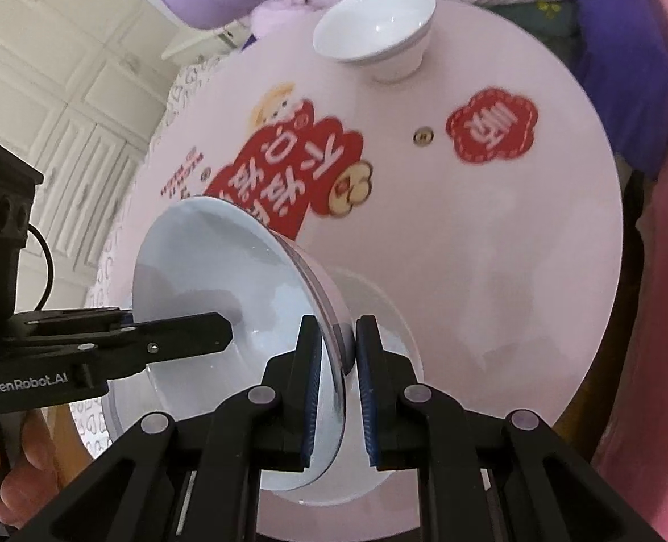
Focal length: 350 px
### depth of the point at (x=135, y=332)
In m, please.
About 0.141 m from the camera.

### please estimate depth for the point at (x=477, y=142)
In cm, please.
Close to 23.2 cm.

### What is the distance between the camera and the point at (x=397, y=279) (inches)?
That's 9.4 in.

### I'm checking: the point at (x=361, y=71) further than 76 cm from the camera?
no

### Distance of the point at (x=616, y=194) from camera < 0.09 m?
no

